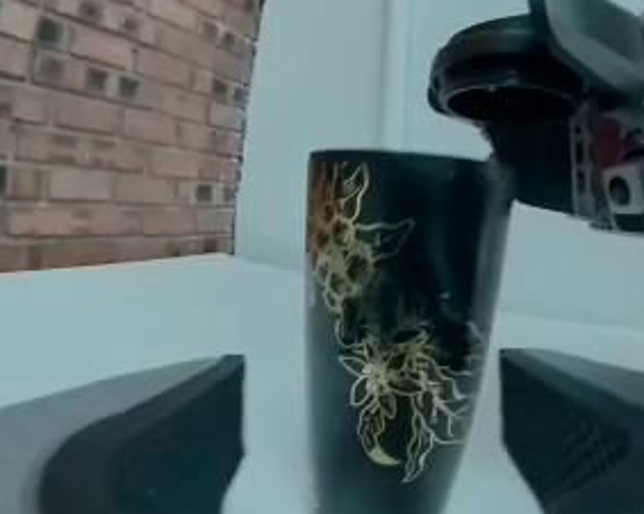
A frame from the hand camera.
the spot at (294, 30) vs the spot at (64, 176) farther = the spot at (294, 30)
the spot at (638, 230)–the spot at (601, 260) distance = 41.5 cm
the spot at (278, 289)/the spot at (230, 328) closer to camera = the spot at (230, 328)
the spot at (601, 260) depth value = 45.3 cm
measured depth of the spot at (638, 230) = 14.3 cm
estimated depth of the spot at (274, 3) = 71.4 cm
